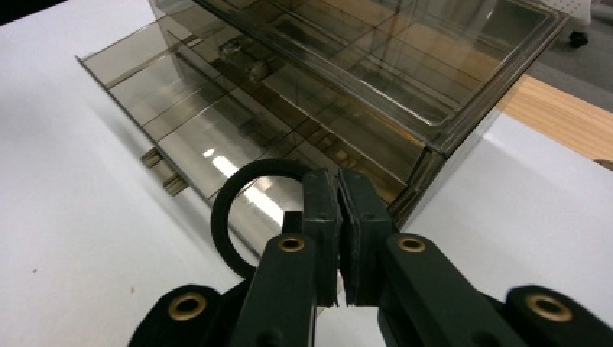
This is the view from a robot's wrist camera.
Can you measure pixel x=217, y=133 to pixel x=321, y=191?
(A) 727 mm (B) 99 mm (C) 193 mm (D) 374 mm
(C) 193 mm
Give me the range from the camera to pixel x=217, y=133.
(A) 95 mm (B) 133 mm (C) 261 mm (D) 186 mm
(C) 261 mm
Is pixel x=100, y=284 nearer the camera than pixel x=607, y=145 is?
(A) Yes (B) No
(A) Yes
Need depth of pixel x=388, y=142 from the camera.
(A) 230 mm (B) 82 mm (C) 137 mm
(C) 137 mm
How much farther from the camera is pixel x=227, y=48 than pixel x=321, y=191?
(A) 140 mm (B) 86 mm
(B) 86 mm
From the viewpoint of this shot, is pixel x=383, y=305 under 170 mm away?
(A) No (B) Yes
(B) Yes
